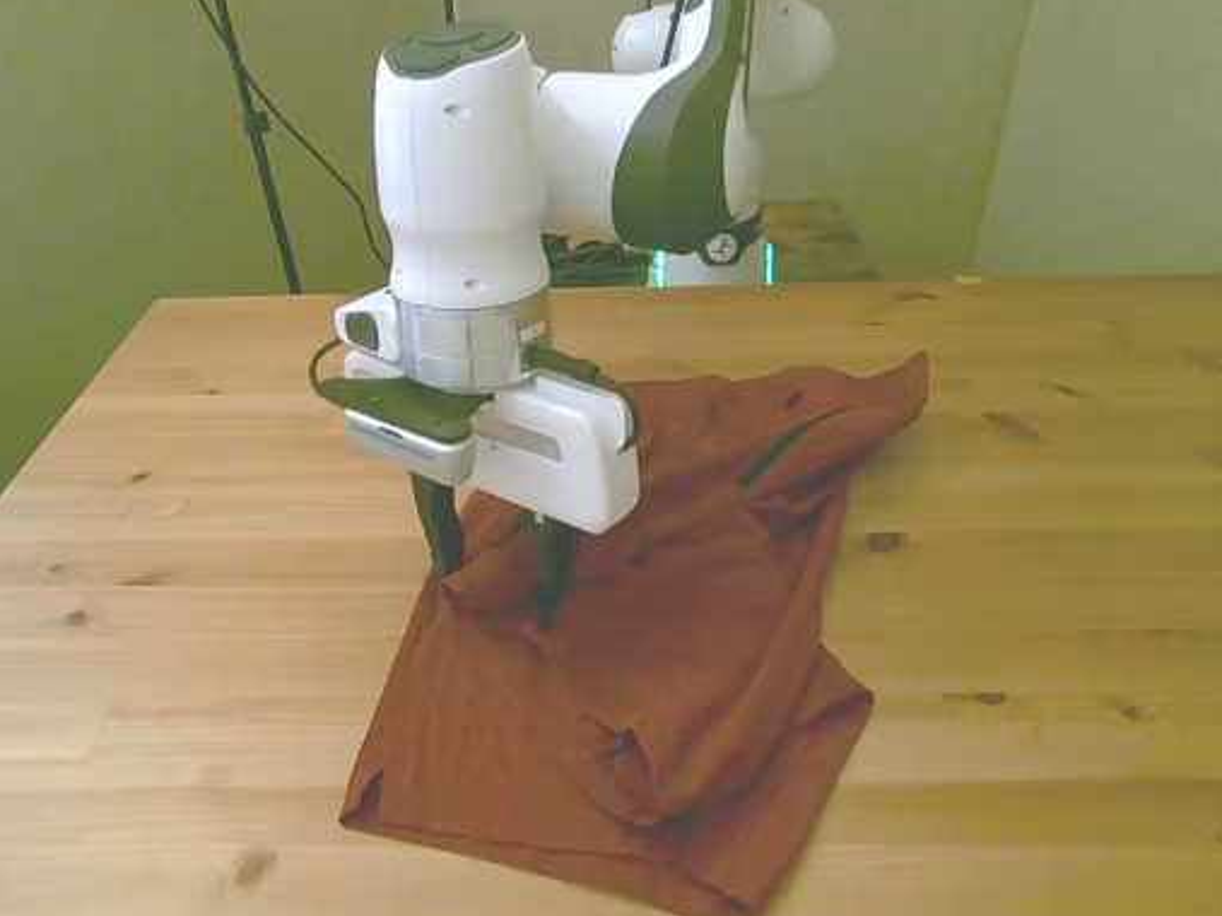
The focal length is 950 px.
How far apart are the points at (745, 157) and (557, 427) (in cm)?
17.8
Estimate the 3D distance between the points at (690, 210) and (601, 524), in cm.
17.3
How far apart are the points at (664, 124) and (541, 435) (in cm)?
17.5
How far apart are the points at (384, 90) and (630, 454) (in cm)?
22.4
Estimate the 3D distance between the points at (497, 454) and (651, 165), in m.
0.180
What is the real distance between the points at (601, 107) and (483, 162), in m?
0.091
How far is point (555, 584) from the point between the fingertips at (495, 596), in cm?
6.1
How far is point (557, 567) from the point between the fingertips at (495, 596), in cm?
7.1
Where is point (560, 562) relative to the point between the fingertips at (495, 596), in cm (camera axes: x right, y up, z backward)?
4.3, 3.3, 5.0
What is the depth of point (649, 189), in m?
0.498
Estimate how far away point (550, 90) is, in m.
0.527
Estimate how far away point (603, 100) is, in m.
0.513
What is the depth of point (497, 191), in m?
0.463
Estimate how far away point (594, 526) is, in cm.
50.9
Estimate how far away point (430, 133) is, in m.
0.448
